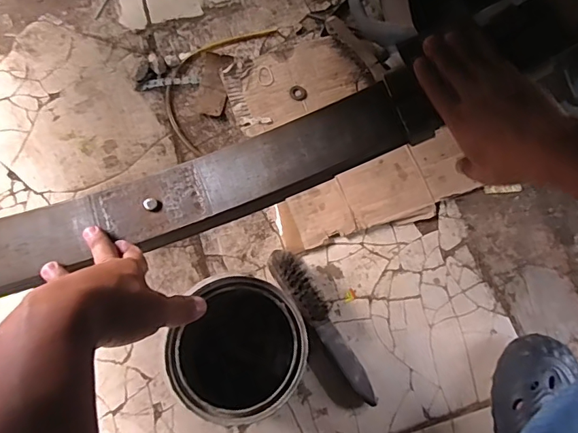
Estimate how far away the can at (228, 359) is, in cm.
57.3
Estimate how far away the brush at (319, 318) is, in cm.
63.9
